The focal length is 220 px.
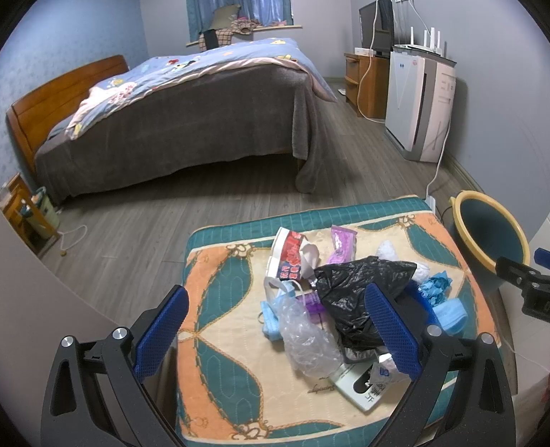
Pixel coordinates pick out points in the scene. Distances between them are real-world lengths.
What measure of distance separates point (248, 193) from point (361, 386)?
781 millimetres

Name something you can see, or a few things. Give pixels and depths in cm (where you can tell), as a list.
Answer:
- grey cover [177, 124]: 74.1 cm
- wooden cabinet [367, 84]: 124.2 cm
- red-and-white wrapper [288, 256]: 35.0 cm
- small wooden stand [34, 215]
- purple wrapper [344, 238]: 36.5 cm
- clear plastic bag [306, 338]

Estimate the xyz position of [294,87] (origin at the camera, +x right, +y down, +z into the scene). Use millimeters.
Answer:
(61, -439, 612)

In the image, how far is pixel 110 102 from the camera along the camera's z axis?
0.70 m

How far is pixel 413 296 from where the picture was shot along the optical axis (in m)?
0.23

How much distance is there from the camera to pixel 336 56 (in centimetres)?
231.5

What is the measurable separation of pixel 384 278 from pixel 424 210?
10.91 inches

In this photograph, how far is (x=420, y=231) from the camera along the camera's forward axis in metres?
0.36

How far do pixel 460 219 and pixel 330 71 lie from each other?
3067 mm

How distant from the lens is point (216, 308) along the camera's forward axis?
0.31 metres

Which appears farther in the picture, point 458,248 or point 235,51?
point 235,51

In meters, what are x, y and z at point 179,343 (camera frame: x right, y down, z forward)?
(-0.143, 0.179, 0.271)

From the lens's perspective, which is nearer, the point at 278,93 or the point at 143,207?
the point at 278,93

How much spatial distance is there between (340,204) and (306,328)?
63.1cm

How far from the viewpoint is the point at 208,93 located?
66.8 cm

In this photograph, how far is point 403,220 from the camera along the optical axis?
0.38m

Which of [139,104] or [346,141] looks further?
[346,141]

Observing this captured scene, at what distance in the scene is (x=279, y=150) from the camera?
774mm
